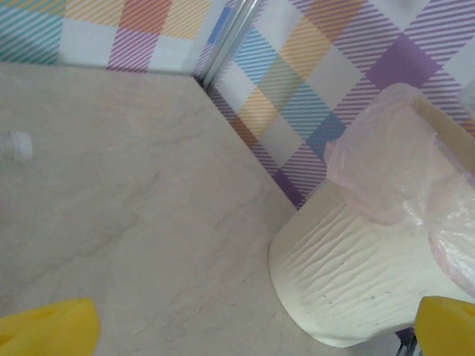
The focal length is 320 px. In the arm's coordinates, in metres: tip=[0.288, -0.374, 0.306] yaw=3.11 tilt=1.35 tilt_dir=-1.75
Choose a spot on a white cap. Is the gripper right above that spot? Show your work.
White cap: at (17, 144)
Going straight down, the gripper lands: below the image
Gap right in the image ≈ -0.167 m
Gap up in the image ≈ 0.255 m
Image right, in the arm's axes = (cos(yaw), sin(yaw)) = (cos(3.11), sin(3.11)) = (-1.000, 0.032)
Image up, in the arm's axes = (-sin(yaw), cos(yaw)) = (-0.032, -1.000)
Move = gap right * image right + gap up * image up = -0.167 * (-1.000, 0.032) + 0.255 * (-0.032, -1.000) = (0.159, -0.260) m
Target = tip + move = (0.288, -0.374) + (0.159, -0.260) = (0.447, -0.634) m
Distance to move = sqrt(0.159^2 + (-0.260)^2) = 0.305 m
Lined up (within 0.02 m)? 0.305 >= 0.02, so no
